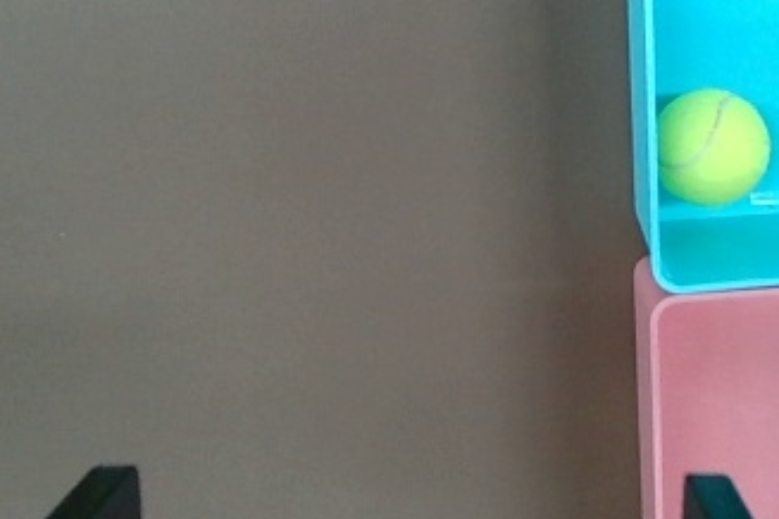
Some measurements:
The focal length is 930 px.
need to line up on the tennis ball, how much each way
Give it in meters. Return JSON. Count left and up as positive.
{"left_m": -0.141, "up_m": 0.030}
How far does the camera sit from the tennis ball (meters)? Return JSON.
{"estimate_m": 0.499}
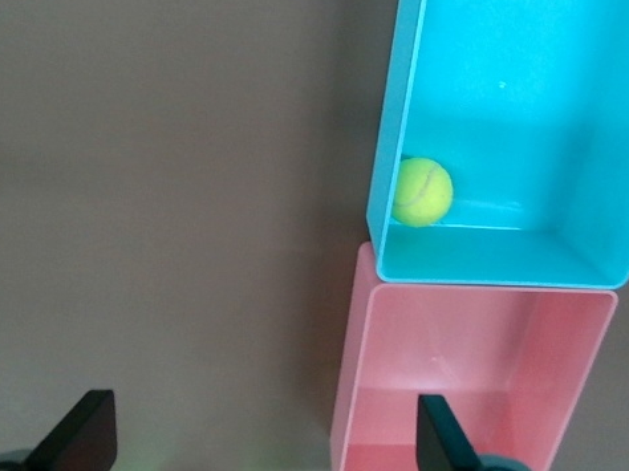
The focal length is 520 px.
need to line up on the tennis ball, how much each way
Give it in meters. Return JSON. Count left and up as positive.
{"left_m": -0.122, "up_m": 0.053}
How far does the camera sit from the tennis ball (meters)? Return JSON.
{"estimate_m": 0.468}
